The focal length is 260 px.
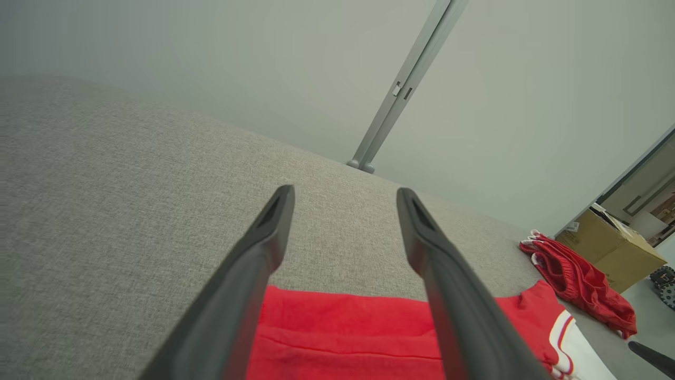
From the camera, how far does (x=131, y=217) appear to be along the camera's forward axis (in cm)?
19.3

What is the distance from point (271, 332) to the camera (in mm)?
145

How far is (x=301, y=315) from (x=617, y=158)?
126.3 cm

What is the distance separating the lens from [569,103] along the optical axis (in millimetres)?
769

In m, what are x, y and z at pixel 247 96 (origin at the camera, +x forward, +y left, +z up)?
(0.653, 0.233, 0.213)

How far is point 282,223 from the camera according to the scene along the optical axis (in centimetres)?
8.5

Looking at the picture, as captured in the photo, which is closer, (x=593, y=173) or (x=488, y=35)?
(x=488, y=35)

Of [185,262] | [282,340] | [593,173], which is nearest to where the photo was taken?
[282,340]

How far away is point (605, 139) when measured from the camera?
2.762ft

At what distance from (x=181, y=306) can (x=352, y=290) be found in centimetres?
13.1

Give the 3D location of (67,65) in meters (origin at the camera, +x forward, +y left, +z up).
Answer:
(0.562, 0.632, 0.267)

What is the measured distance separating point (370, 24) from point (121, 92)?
0.517m

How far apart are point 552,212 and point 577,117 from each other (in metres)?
0.404

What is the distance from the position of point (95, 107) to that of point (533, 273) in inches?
25.88

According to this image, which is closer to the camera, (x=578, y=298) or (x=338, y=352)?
(x=338, y=352)

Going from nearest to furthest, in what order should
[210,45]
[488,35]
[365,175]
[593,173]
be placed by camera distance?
[365,175]
[210,45]
[488,35]
[593,173]

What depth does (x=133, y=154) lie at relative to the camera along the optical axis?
24.6 centimetres

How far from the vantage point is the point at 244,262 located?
0.069m

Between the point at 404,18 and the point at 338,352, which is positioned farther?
the point at 404,18

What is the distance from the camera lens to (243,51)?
1.958 feet

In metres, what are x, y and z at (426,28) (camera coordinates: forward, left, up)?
(0.624, -0.216, 0.371)

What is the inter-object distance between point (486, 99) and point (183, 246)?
2.708 ft

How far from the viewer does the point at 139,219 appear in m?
0.194
